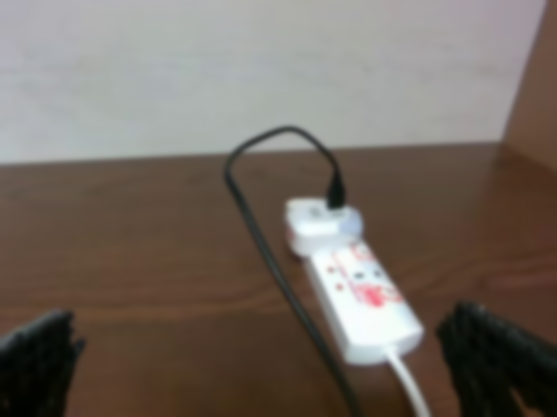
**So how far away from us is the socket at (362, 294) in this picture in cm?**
30.8 cm

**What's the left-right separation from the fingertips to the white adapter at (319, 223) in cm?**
right: 6.7 cm

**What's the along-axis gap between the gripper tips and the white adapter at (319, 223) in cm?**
25.4 cm

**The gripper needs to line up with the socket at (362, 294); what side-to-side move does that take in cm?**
right: 9.2 cm

